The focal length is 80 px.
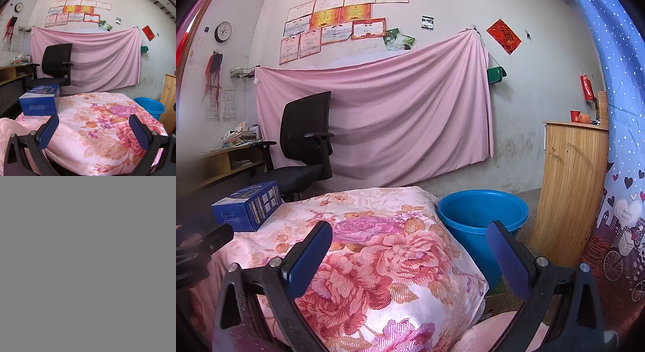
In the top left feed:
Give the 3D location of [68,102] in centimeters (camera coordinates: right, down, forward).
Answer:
(-9.2, 6.9, 37.9)

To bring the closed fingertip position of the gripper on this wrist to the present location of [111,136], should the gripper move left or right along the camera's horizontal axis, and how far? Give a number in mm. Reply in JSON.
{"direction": "right", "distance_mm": 48}

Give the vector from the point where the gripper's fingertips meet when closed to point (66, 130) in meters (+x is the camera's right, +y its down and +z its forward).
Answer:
(-0.065, 0.070, 0.064)

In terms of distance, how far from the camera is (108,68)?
1277 mm

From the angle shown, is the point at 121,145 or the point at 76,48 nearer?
the point at 121,145

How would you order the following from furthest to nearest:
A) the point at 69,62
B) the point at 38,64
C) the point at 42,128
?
the point at 38,64, the point at 69,62, the point at 42,128

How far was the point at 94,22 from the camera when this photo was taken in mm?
1080

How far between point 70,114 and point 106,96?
0.304 m

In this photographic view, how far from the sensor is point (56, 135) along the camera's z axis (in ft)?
0.566

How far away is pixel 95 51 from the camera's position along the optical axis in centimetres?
119.5

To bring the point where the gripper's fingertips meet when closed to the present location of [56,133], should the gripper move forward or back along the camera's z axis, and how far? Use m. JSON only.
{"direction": "forward", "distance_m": 0.050}

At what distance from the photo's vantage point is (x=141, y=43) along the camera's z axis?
119.2 cm

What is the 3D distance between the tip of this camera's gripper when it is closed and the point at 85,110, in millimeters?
195

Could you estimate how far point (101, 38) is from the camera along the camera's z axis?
1.125 m

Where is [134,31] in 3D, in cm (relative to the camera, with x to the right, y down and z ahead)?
(85.7, -110.2, 113.0)

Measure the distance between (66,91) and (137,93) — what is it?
4.589 feet

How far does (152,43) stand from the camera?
1238 mm

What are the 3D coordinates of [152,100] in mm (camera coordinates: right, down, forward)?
(550, 104, 545)

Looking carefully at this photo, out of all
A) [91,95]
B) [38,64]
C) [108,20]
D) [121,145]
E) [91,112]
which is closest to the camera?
[121,145]

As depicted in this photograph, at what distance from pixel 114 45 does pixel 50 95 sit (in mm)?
1296

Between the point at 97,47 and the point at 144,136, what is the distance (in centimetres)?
130.8

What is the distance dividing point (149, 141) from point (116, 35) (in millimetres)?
1486

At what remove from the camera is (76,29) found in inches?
43.22

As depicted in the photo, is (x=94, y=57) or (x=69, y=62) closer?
(x=69, y=62)

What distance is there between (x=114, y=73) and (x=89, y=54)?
1.615 feet

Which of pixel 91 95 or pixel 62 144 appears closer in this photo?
pixel 62 144

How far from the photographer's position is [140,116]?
0.260 m
